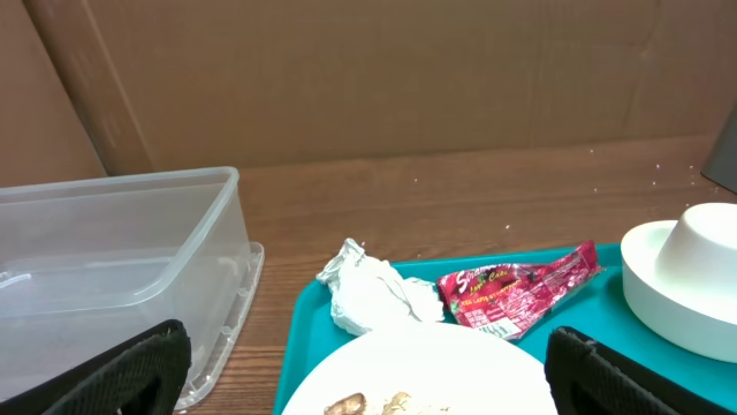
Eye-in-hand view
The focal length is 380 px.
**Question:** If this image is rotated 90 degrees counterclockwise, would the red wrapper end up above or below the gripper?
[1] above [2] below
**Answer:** 1

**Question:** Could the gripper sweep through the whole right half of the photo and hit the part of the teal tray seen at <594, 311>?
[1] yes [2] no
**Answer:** 1

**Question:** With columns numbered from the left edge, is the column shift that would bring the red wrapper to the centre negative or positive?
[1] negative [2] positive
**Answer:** 1

